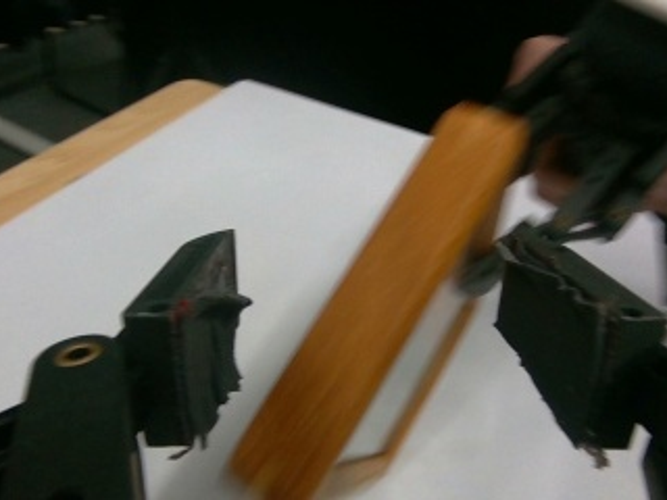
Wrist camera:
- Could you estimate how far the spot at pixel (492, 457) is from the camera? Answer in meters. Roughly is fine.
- 0.26 meters.
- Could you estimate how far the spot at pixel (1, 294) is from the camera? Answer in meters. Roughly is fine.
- 0.31 meters.
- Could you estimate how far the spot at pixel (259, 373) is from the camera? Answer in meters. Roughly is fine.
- 0.29 meters.
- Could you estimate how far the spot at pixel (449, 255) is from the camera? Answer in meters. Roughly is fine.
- 0.15 meters.
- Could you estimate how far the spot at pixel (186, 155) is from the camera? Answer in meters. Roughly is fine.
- 0.45 meters.
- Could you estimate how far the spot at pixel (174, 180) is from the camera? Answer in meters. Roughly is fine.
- 0.42 meters.
